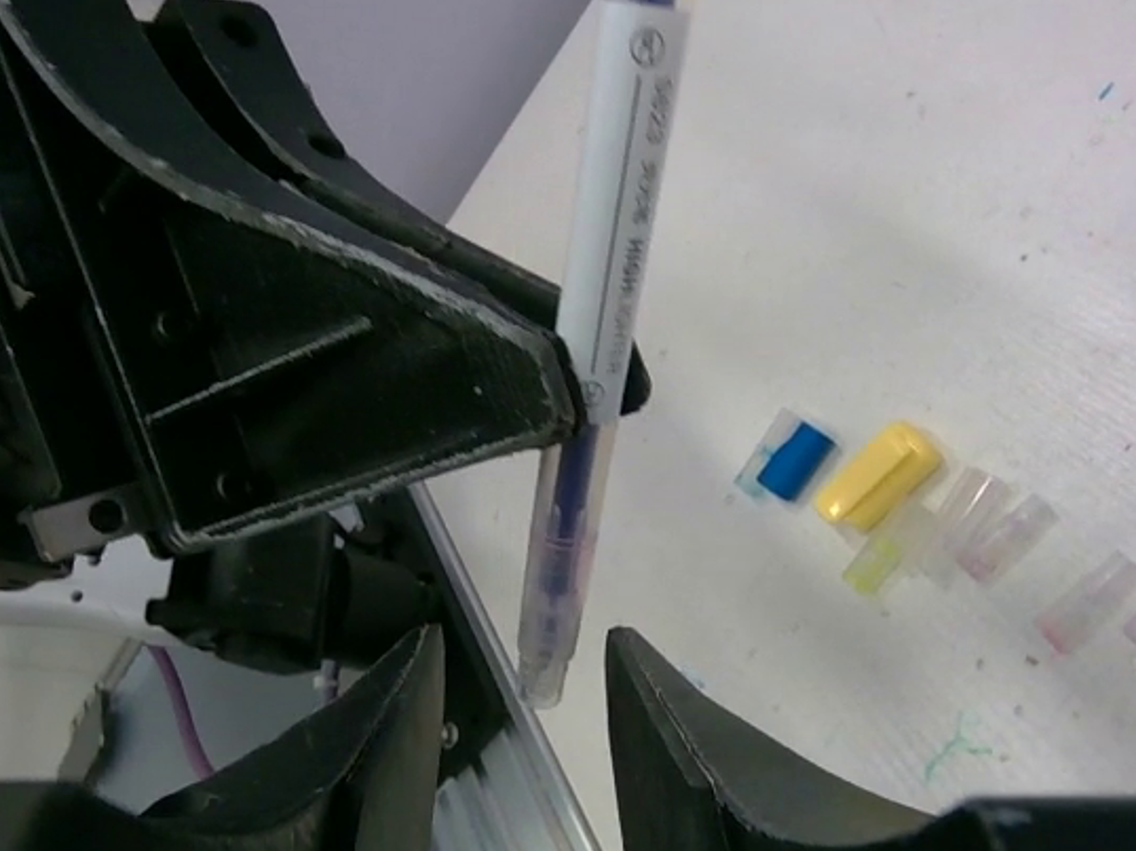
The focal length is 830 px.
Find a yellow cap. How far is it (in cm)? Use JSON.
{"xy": [900, 457], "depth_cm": 29.7}
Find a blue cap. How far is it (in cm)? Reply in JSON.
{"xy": [797, 461], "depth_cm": 33.3}
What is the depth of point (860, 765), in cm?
29.3
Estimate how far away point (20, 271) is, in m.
0.14
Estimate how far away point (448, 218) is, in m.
0.66
